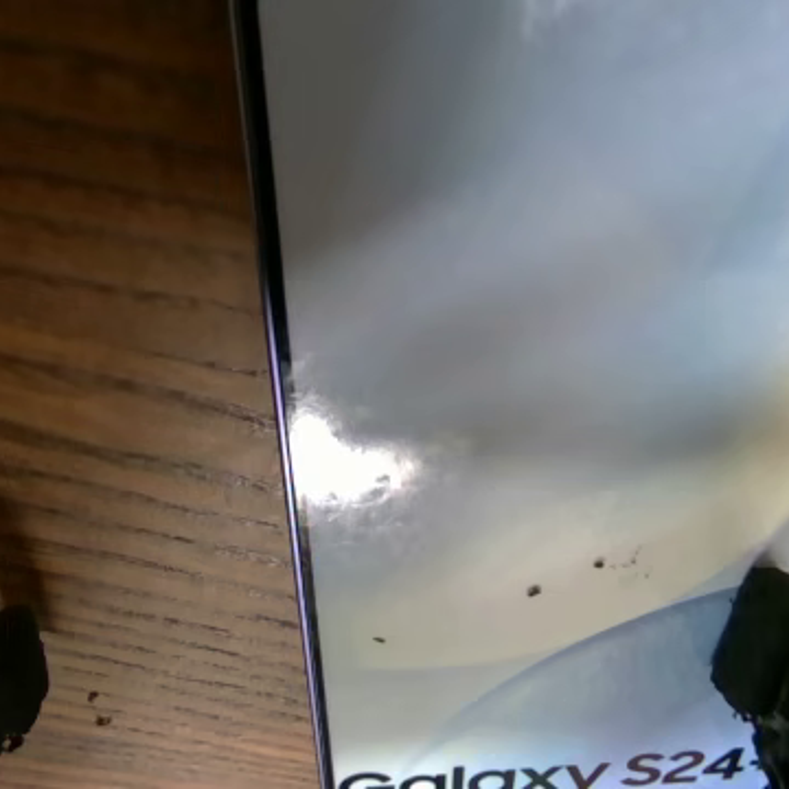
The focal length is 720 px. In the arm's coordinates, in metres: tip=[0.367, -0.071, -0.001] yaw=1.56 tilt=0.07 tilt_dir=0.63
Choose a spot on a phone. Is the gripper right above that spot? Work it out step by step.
Phone: at (654, 222)
Going straight down, the gripper lands at: (348, 613)
Error right in the image ≈ 0.030 m
Error up in the image ≈ 0.056 m
Image right, in the arm's axes = (cos(yaw), sin(yaw)) = (cos(1.56), sin(1.56)) = (0.011, 1.000)
Image up, in the arm's axes = (-sin(yaw), cos(yaw)) = (-1.000, 0.011)
Move = error right × image right + error up × image up = 0.030 × (0.011, 1.000) + 0.056 × (-1.000, 0.011) = (-0.056, 0.031) m
Target = tip + move = (0.367, -0.071) + (-0.056, 0.031) = (0.311, -0.040) m
Distance to move = √((-0.056)² + 0.031²) = 0.064 m
Lined up (within 0.02 m)? 0.064 ≥ 0.02, so no
